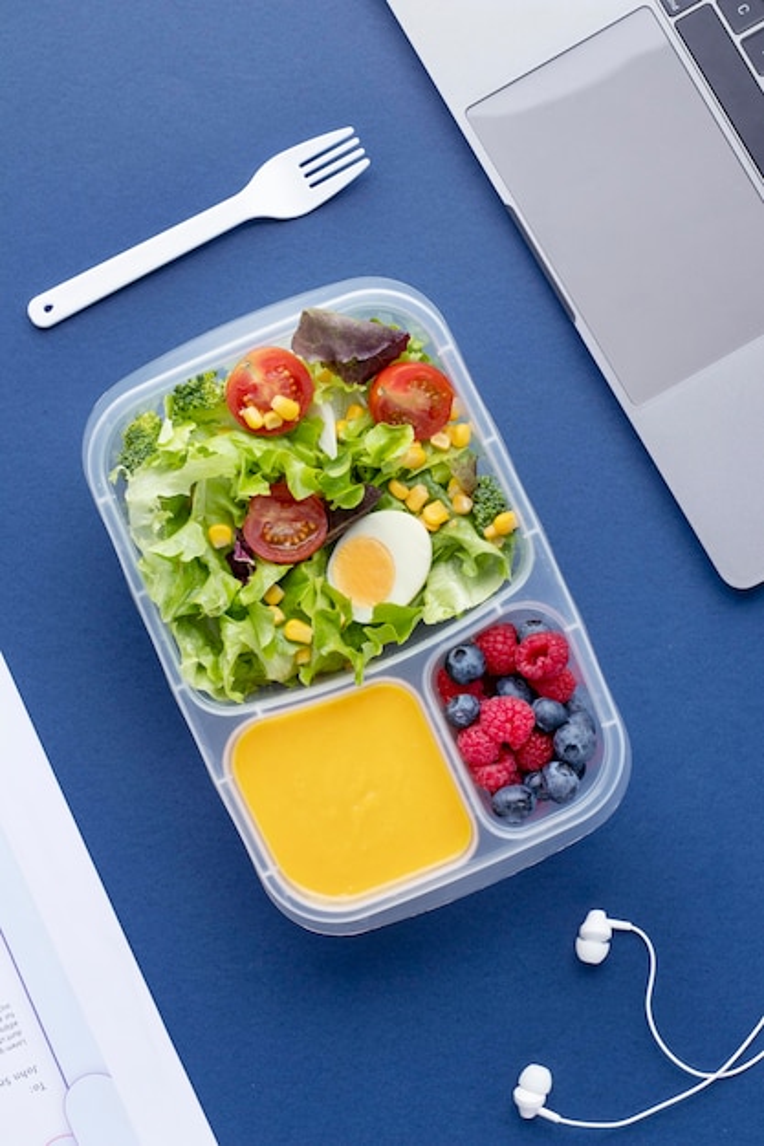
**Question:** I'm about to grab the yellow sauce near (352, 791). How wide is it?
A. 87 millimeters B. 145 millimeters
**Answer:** A

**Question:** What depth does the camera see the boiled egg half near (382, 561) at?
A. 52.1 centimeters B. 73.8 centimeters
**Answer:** B

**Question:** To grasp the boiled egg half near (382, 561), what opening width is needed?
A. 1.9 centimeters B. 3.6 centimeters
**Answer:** B

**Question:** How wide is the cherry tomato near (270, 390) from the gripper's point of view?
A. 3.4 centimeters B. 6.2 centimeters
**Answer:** A

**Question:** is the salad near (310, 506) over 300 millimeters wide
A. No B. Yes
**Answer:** A

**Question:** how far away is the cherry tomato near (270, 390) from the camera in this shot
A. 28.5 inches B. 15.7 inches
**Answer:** A

